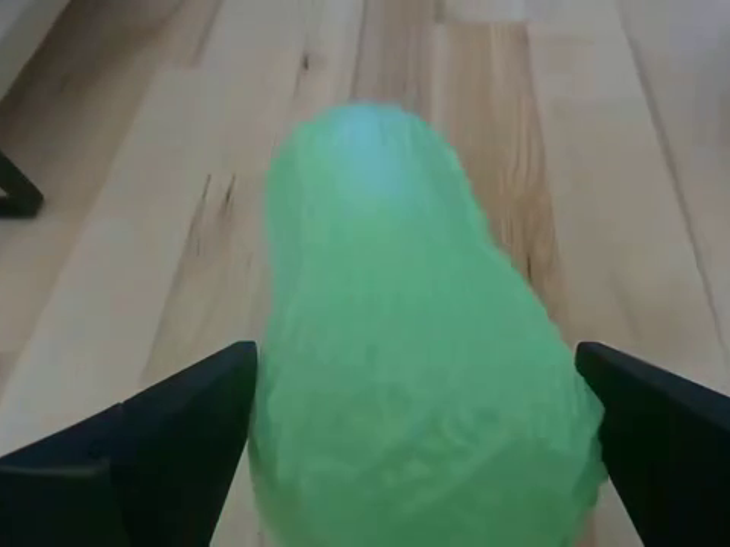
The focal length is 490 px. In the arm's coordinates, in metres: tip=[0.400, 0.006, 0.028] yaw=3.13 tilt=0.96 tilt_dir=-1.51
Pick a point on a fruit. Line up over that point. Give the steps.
Fruit: pixel (415, 366)
Where the gripper would land: (426, 364)
Offset right in the image ≈ -0.002 m
Offset up in the image ≈ -0.011 m
Image right, in the arm's axes = (cos(yaw), sin(yaw)) = (cos(3.13), sin(3.13)) = (-1.000, 0.012)
Image up, in the arm's axes = (-sin(yaw), cos(yaw)) = (-0.012, -1.000)
Move = offset right × image right + offset up × image up = -0.002 × (-1.000, 0.012) + (-0.011) × (-0.012, -1.000) = (0.002, 0.011) m
New position = tip + move = (0.400, 0.006) + (0.002, 0.011) = (0.402, 0.017) m
Length of the move = √(0.002² + 0.011²) = 0.011 m
Lined up to begin with (within 0.02 m)? 0.011 < 0.02, so yes
